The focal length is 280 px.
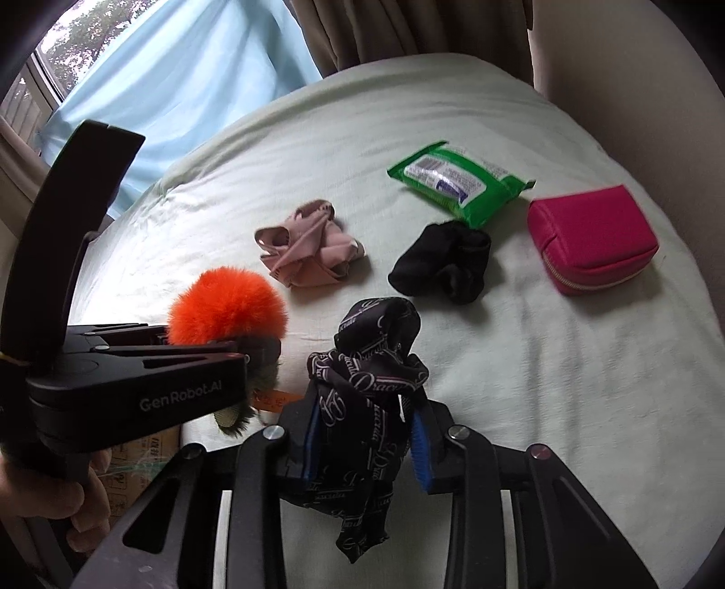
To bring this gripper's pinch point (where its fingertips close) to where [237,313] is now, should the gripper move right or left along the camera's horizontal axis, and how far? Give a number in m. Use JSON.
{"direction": "left", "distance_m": 0.063}

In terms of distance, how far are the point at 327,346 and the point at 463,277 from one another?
109mm

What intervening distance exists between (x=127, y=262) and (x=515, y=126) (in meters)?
0.764

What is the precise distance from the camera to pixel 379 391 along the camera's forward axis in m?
0.099

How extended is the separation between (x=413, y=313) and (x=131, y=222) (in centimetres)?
87.2

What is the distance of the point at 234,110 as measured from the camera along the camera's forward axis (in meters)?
0.671

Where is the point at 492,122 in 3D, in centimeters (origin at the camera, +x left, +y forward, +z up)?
(-16.7, 27.1, 24.3)

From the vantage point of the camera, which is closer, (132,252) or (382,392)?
(382,392)

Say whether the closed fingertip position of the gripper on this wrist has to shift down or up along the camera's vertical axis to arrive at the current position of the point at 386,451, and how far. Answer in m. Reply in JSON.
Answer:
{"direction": "down", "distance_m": 0.018}

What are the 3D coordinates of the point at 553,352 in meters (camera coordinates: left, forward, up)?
(-0.121, 0.146, -0.027)

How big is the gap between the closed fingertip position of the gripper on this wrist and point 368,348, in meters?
0.029

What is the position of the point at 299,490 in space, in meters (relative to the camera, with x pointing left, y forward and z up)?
(0.018, 0.064, -0.050)

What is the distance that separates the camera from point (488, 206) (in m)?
0.186

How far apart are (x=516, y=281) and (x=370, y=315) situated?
128mm

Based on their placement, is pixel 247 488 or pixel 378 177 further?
pixel 378 177

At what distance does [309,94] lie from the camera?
1.349 feet

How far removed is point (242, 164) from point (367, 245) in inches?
13.92

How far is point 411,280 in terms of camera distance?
0.184 meters

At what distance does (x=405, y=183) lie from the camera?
0.818 feet

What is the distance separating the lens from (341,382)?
0.100m

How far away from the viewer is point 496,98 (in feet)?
0.958

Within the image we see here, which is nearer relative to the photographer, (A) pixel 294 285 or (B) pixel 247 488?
(B) pixel 247 488

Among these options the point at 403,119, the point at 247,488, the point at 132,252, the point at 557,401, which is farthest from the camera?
the point at 132,252

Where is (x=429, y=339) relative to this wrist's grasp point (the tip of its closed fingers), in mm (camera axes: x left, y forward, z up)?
(-43, 52, 17)

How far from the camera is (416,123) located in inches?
12.16

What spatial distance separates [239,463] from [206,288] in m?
0.105

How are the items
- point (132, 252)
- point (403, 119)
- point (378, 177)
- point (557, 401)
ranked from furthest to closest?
point (132, 252) > point (403, 119) > point (378, 177) > point (557, 401)
